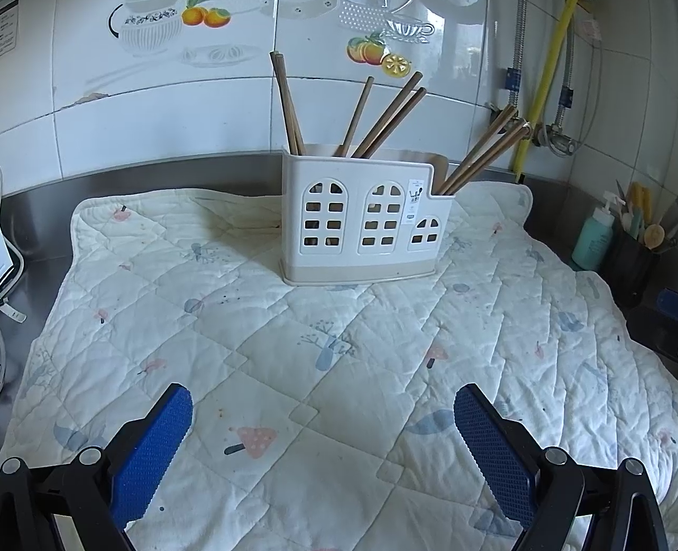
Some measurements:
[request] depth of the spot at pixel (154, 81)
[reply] From the viewpoint of this photo, the spot at pixel (154, 81) is 326 mm away.
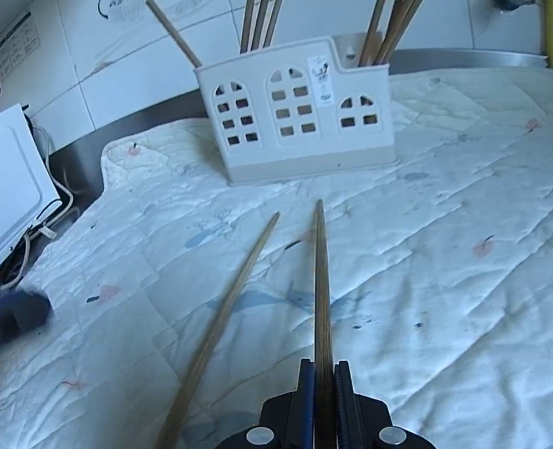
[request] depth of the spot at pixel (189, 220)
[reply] From the viewpoint of this photo, the spot at pixel (189, 220) is 339 mm away.
